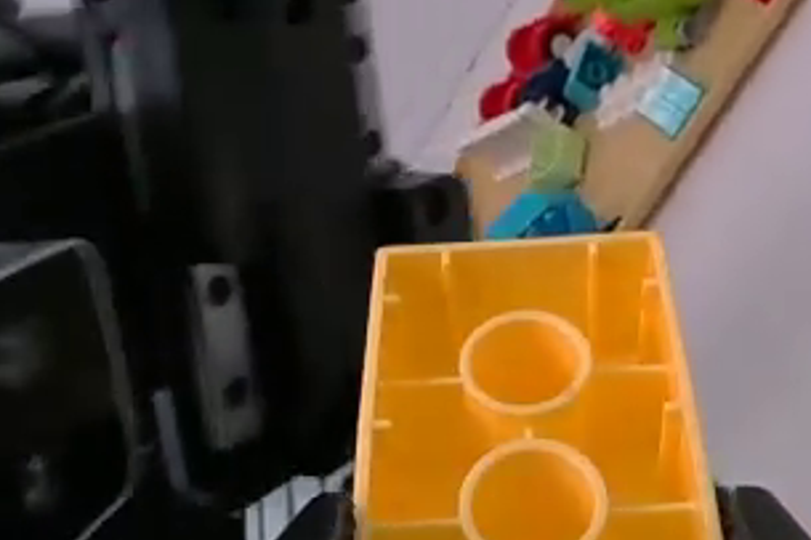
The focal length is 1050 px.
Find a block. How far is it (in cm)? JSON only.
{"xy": [551, 376], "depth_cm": 10.9}
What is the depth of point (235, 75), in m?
0.174
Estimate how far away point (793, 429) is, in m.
0.413
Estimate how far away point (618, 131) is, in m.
0.623
